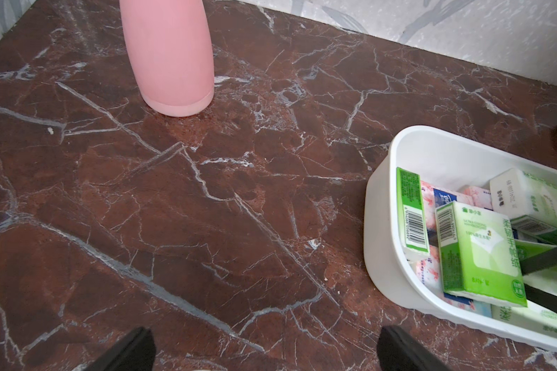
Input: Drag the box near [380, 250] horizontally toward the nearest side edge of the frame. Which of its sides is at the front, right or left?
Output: Right.
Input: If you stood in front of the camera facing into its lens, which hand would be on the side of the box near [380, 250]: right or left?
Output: Left.
